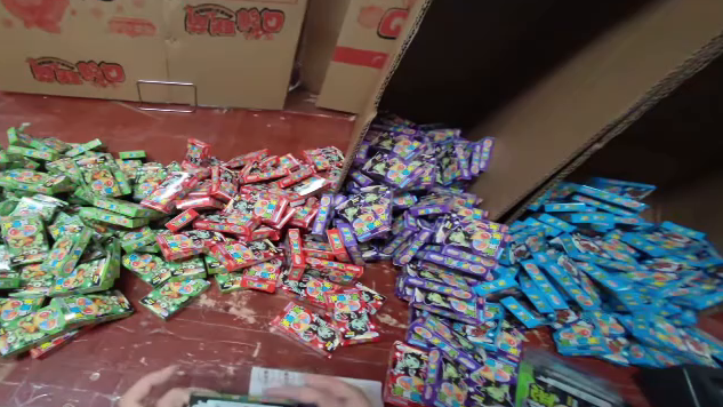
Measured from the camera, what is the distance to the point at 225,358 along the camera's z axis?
386 millimetres

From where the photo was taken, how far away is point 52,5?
60.4cm

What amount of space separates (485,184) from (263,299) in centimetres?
45.6

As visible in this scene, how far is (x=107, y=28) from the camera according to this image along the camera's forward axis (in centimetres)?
67.2

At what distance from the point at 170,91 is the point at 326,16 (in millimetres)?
450

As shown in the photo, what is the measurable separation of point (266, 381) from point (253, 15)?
88.1 centimetres

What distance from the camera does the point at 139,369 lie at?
34.1 centimetres

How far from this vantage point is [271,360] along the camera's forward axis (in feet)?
1.323

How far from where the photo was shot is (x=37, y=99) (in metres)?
0.736

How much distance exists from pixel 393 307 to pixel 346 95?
72.3cm

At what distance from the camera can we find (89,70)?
0.727 meters

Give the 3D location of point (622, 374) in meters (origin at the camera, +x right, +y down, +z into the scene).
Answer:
(0.310, 0.291, 0.588)

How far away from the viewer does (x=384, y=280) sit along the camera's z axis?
0.570m

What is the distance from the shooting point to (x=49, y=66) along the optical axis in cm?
69.4

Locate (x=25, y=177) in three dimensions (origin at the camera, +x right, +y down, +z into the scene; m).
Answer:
(-0.463, -0.051, 0.390)

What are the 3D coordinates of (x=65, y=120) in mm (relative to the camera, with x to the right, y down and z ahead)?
(-686, -265, 689)

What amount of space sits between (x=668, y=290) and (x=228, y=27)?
3.065 feet
